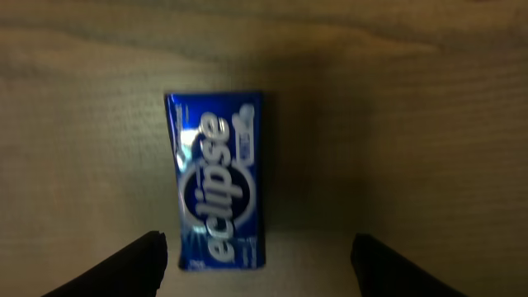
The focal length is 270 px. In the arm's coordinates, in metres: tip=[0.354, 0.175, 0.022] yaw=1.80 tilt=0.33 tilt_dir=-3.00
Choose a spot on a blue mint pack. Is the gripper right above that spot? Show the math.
Blue mint pack: pixel (219, 194)
Spot straight below the gripper: (262, 221)
Offset right in the image ~ -0.018 m
Offset up in the image ~ 0.012 m
Image right, in the arm's axes = (cos(yaw), sin(yaw)) = (cos(1.80), sin(1.80)) = (-0.227, 0.974)
Image up, in the arm's axes = (-sin(yaw), cos(yaw)) = (-0.974, -0.227)
Move = offset right * image right + offset up * image up = -0.018 * (-0.227, 0.974) + 0.012 * (-0.974, -0.227) = (-0.008, -0.020) m
Target = tip + move = (0.354, 0.175) + (-0.008, -0.020) = (0.346, 0.155) m
Distance to move = sqrt((-0.008)**2 + (-0.020)**2) = 0.022 m
Lined up (within 0.02 m)? 0.022 >= 0.02, so no
